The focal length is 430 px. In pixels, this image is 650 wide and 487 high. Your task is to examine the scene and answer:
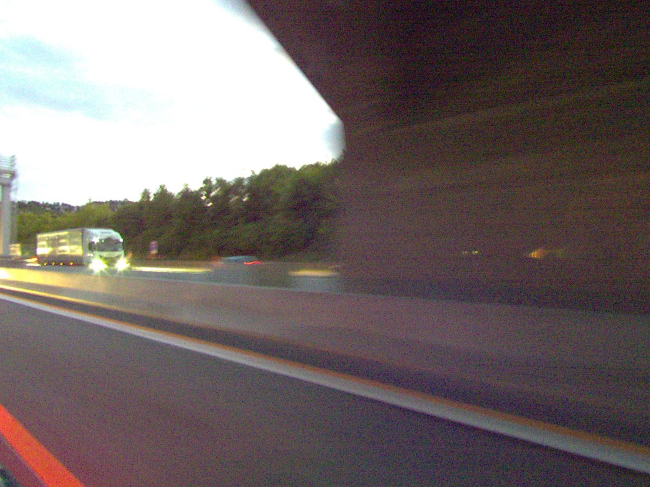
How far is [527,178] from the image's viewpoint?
7.30 meters

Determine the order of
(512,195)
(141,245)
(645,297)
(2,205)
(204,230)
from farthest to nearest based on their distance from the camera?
1. (141,245)
2. (204,230)
3. (2,205)
4. (512,195)
5. (645,297)

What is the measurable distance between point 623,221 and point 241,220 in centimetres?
5341

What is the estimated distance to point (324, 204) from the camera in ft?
155

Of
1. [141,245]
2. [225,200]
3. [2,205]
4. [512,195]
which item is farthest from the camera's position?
[141,245]

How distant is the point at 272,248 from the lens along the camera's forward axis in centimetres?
5179

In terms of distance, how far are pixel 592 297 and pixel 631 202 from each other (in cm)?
146

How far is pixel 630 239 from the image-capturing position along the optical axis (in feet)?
20.5

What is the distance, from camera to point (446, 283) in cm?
811

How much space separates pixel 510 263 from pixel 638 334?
3502mm

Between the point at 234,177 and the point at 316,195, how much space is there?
17244 mm

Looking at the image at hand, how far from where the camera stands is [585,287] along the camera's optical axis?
257 inches

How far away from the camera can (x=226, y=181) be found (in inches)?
2465

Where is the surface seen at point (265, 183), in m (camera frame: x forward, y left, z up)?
(60.33, 8.17, 8.07)

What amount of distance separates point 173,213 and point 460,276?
64.7m

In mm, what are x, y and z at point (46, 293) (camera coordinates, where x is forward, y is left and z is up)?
(14554, 9206, -1600)

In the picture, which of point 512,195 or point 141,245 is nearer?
point 512,195

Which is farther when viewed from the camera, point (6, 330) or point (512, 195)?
point (6, 330)

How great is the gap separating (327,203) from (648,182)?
46.3m

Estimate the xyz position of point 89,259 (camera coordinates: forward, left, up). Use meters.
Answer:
(38.18, 20.48, -1.38)

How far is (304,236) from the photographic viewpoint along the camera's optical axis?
4905 cm

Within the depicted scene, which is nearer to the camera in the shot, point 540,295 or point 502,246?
point 540,295

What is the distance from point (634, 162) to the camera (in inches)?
246
